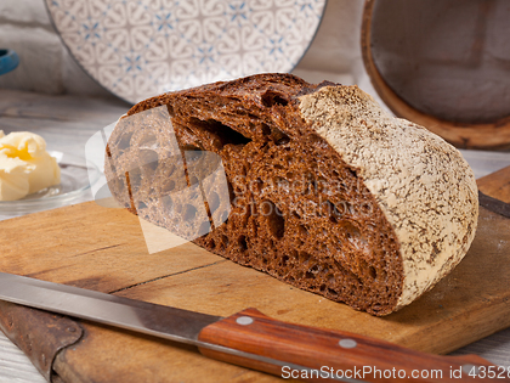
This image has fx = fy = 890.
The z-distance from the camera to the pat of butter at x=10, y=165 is 545 mm.
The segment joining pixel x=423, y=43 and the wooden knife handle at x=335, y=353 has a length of 352 mm.
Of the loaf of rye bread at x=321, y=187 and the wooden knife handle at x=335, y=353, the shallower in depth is the wooden knife handle.
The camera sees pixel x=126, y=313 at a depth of 413 mm.
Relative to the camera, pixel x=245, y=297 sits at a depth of 447 mm.
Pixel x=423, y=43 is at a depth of 662 mm.
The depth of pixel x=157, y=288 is 454 mm.
